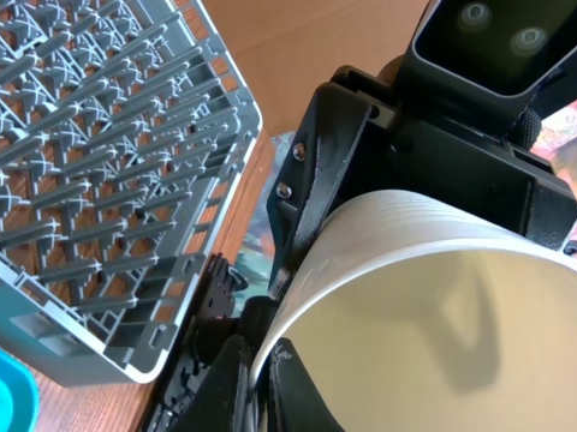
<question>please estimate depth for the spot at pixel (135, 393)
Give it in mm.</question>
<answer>roughly 451 mm</answer>
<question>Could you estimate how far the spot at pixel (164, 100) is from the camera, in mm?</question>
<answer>roughly 580 mm</answer>
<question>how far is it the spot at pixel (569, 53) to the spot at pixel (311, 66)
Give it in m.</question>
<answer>roughly 0.724 m</answer>
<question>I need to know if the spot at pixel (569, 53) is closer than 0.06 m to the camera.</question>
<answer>no</answer>
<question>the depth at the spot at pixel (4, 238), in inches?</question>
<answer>roughly 13.1 in</answer>
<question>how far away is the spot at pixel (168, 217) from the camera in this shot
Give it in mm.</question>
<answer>roughly 526 mm</answer>
